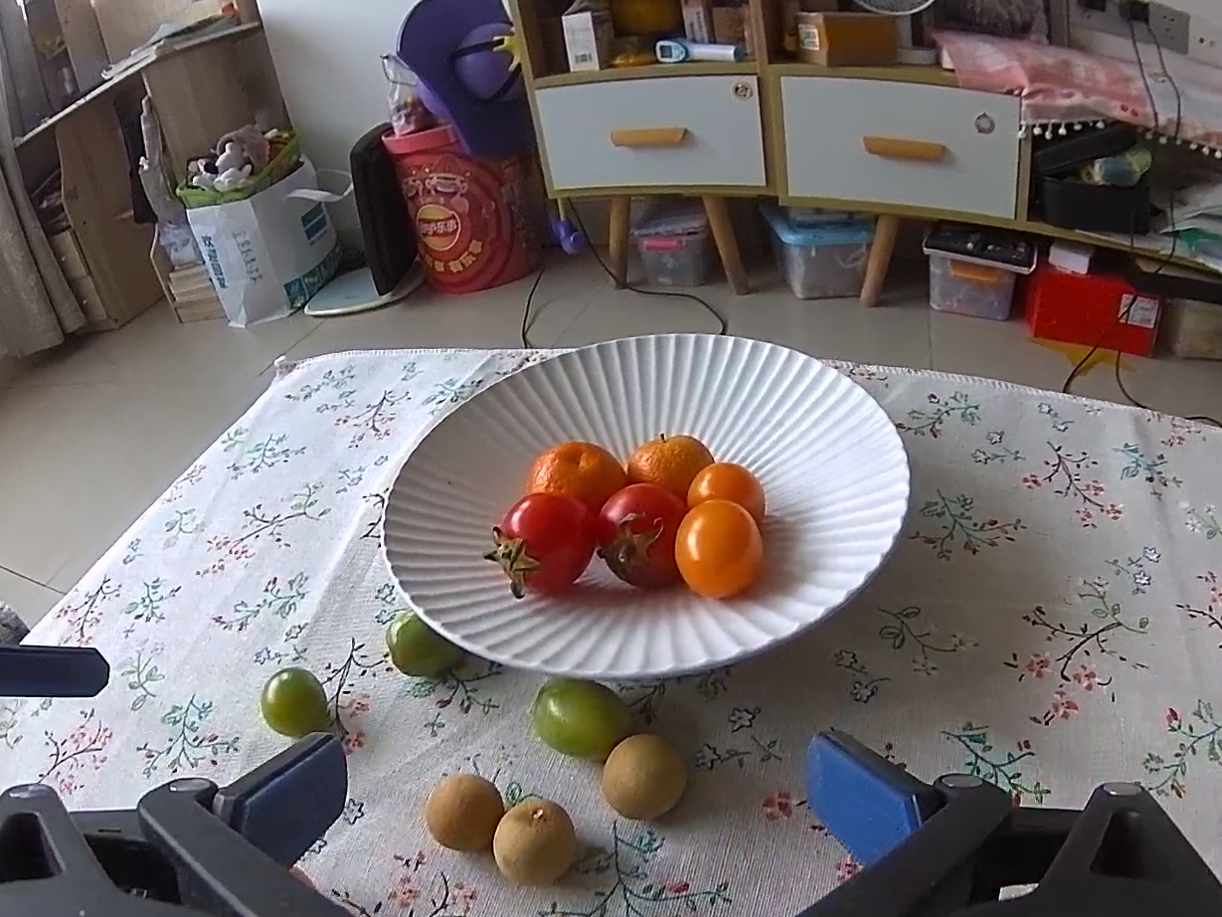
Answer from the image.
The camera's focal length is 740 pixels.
[INFO] the round green tomato at (x=579, y=719) z distance from camera: 232 mm
[INFO] the orange-yellow tomato at (x=717, y=540) span across: 29 mm
[INFO] farther from lens, the white ribbed plate or the orange-yellow tomato at (x=717, y=540): the white ribbed plate
[INFO] the round green tomato at (x=579, y=719) distance from the white ribbed plate at (x=827, y=459): 146 mm
